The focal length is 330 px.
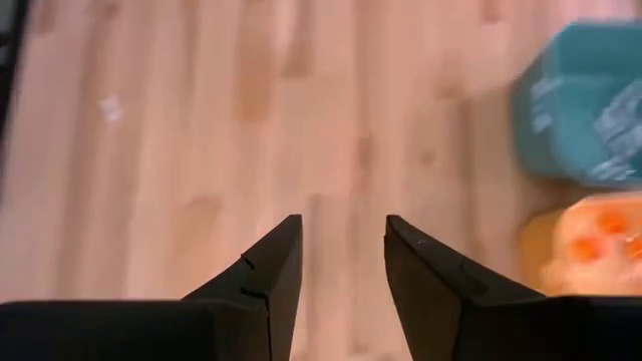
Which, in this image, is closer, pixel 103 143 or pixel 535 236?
pixel 535 236

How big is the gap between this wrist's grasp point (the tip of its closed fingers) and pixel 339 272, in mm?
228

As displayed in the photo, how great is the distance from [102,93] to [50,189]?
0.11 meters

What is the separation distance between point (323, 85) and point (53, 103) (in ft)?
0.94

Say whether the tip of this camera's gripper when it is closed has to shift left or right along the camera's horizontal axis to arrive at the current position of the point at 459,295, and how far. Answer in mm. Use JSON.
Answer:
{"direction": "right", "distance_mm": 16}

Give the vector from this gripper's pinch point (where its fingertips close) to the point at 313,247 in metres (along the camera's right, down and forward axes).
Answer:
(-0.015, 0.048, 0.219)

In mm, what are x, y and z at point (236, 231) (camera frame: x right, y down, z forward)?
(-82, 51, 328)

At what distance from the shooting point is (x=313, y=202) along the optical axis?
0.34 meters

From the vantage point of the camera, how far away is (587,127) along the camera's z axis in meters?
0.35

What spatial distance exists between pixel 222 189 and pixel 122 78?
0.17 m

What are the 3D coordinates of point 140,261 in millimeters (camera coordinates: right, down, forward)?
(-175, 80, 321)

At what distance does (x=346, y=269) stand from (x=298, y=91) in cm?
19.3

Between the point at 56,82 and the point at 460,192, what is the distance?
0.45 metres

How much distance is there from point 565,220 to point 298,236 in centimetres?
26.5

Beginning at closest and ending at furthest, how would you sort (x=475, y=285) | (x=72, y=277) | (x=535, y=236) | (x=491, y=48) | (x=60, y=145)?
(x=475, y=285) < (x=535, y=236) < (x=72, y=277) < (x=60, y=145) < (x=491, y=48)

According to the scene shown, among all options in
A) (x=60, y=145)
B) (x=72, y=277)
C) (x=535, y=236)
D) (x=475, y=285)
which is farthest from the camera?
(x=60, y=145)

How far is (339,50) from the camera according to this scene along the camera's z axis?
1.194 feet

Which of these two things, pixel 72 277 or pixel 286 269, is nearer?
pixel 286 269

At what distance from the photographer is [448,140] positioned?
1.149 feet

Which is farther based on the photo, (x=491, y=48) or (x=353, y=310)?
(x=491, y=48)

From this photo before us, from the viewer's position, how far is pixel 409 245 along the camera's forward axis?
83 millimetres

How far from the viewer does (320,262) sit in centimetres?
32.6

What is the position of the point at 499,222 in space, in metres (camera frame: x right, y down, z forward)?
(0.188, 0.043, 0.337)

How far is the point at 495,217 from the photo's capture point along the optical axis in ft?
1.11

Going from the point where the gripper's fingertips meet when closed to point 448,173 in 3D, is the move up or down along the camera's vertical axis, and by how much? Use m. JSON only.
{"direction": "up", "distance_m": 0.025}

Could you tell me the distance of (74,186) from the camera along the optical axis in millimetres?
331

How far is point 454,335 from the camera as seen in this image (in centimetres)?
6.4
